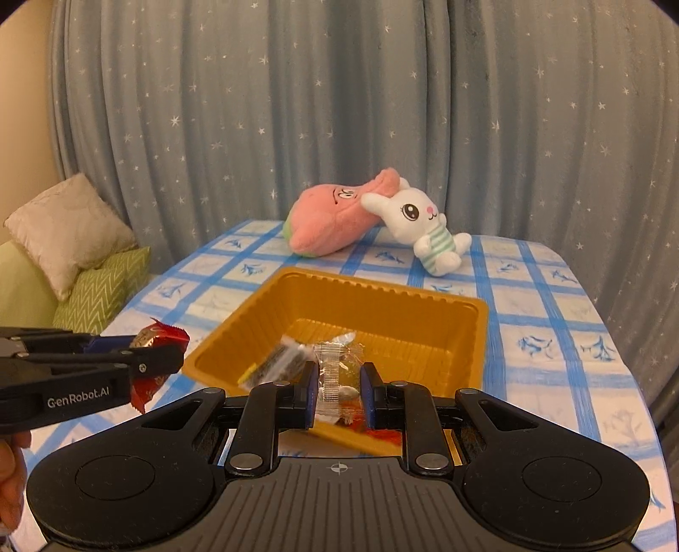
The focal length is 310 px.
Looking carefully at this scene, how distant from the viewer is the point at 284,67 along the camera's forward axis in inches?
25.16

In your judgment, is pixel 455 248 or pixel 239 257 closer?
pixel 455 248

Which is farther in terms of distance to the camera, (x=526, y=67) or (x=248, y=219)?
(x=248, y=219)

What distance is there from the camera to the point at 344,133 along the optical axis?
2.435 ft

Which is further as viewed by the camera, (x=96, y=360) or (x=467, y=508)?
(x=96, y=360)

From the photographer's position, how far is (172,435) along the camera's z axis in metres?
0.061

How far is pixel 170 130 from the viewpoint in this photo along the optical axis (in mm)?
770

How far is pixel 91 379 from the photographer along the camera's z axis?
100mm

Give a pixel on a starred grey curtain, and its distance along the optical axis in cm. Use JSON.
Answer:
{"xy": [339, 106], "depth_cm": 69.3}

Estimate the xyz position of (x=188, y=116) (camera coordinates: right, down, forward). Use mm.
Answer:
(-444, -525, 757)

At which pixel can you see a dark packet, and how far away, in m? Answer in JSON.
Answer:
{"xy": [281, 361], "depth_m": 0.324}

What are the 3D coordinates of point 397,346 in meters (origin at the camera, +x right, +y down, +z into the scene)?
(0.071, 0.064, 0.381)

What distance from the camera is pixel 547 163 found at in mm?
590

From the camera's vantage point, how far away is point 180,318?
0.455 metres

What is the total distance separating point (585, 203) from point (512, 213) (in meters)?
0.211

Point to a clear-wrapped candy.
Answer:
[337, 374]

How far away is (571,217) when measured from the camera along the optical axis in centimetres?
62.6

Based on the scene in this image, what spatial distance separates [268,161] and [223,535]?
84.9 centimetres

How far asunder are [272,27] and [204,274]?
0.636 metres

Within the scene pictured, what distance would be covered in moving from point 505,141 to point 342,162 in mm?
414
